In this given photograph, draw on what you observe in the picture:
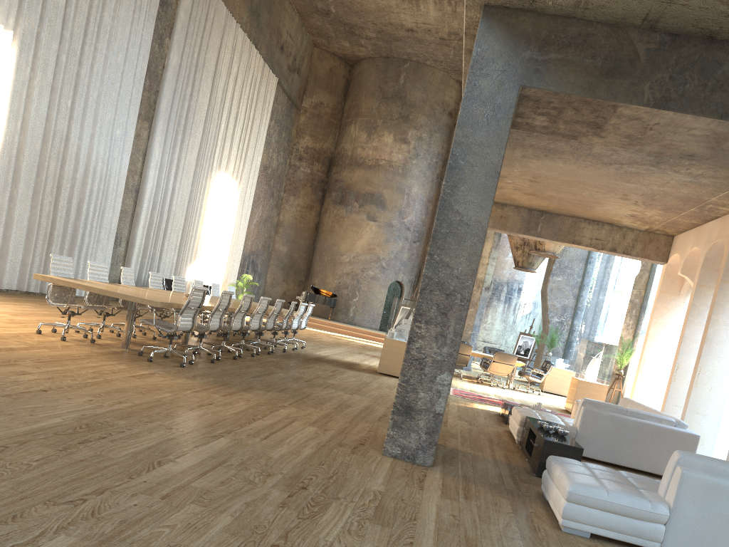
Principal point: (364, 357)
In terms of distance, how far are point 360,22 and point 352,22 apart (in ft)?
1.22

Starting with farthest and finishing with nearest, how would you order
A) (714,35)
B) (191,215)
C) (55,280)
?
(191,215)
(55,280)
(714,35)

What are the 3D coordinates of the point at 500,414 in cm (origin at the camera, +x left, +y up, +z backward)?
(-213, -88, -979)

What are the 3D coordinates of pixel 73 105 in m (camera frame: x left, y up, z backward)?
(5.81, 5.04, -12.50)

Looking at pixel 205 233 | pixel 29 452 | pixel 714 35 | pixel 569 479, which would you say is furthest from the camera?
pixel 205 233

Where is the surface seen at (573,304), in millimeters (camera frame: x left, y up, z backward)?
(-6260, 1607, -18745)

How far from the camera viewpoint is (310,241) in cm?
2838

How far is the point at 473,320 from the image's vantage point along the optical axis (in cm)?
1881

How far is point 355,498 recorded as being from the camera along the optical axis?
4063 mm

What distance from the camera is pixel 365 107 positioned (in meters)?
26.5

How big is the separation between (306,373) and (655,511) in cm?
638

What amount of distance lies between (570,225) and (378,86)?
16.7 metres

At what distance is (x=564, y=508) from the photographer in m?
4.30

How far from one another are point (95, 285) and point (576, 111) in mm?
5853

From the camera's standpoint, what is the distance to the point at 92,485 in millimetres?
3293

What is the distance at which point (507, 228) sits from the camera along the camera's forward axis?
12654mm

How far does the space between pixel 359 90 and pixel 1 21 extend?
18.5m

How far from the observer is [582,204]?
11262 millimetres

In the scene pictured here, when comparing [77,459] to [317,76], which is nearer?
[77,459]

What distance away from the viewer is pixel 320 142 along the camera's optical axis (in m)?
27.6

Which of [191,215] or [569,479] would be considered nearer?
[569,479]

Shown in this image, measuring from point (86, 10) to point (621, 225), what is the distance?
443 inches

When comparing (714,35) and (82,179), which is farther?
(82,179)
